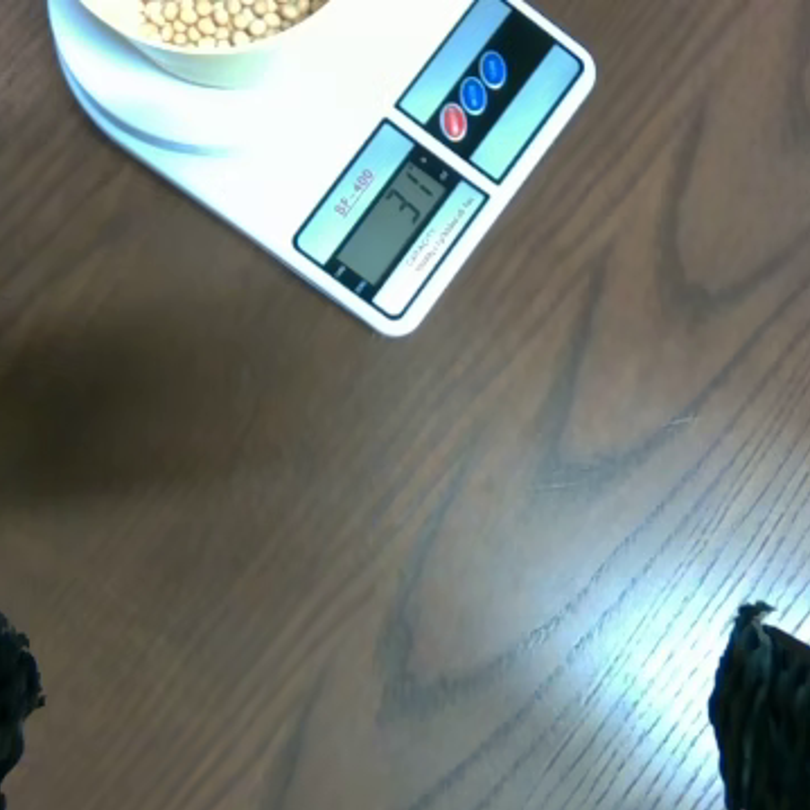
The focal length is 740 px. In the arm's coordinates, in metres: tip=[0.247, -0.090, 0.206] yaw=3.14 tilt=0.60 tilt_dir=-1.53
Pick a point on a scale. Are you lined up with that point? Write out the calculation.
Scale: pixel (359, 161)
Where the gripper would land if lowered vertically: (391, 558)
Offset right in the picture ≈ -0.013 m
Offset up in the picture ≈ 0.163 m
Picture right, in the arm's axes = (cos(yaw), sin(yaw)) = (cos(3.14), sin(3.14)) = (-1.000, 0.002)
Picture up, in the arm's axes = (-sin(yaw), cos(yaw)) = (-0.002, -1.000)
Move = offset right · picture right + offset up · picture up = -0.013 · (-1.000, 0.002) + 0.163 · (-0.002, -1.000) = (0.013, -0.163) m
Target = tip + move = (0.247, -0.090) + (0.013, -0.163) = (0.260, -0.253) m
Length of the move = √(0.013² + (-0.163)²) = 0.164 m
Lined up (within 0.02 m)? 0.164 ≥ 0.02, so no
